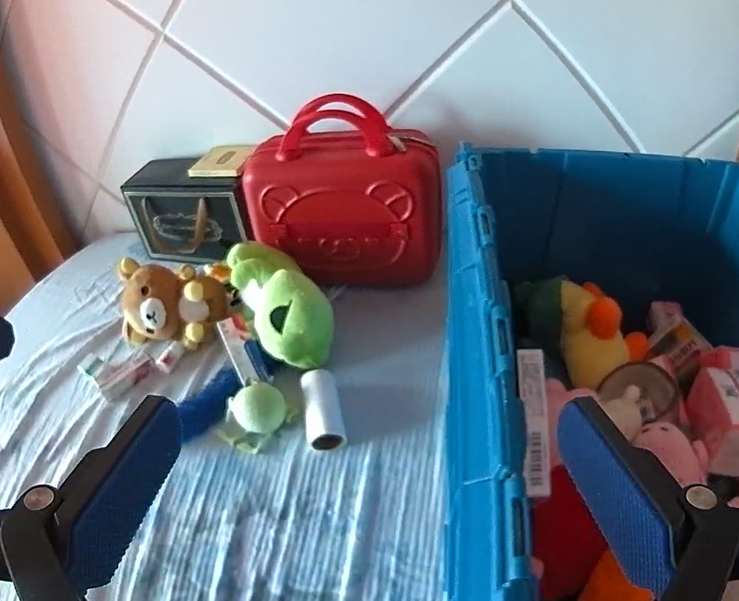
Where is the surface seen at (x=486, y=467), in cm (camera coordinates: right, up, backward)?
(6.0, -8.8, -22.2)

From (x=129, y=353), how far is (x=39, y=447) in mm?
233

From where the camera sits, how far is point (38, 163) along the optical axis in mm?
840

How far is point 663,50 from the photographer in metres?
0.542

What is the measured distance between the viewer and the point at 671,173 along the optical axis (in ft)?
1.461

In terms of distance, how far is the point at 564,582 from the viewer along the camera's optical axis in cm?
26.5

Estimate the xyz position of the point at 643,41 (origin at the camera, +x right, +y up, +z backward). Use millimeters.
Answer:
(438, 401, -543)

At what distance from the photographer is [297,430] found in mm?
579

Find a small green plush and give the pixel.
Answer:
[256,406]

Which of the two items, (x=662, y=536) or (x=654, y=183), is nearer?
(x=662, y=536)

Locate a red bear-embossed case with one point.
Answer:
(342, 216)

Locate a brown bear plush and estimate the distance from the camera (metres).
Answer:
(165,309), 0.656 metres

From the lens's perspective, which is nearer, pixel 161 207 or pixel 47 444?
pixel 47 444

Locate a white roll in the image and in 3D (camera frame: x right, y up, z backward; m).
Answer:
(323, 407), at (-0.056, -0.134, -0.555)

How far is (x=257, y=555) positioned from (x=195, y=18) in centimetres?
81.1

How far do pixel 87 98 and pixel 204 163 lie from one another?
0.345m

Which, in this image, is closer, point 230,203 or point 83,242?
point 230,203

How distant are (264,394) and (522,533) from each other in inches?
16.76

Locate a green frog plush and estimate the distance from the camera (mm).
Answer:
(283, 309), 568 mm

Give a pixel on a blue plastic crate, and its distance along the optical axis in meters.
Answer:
(475, 352), 0.283 meters

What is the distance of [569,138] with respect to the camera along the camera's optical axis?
2.263 feet

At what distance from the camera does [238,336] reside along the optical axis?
632 millimetres

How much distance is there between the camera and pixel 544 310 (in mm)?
505
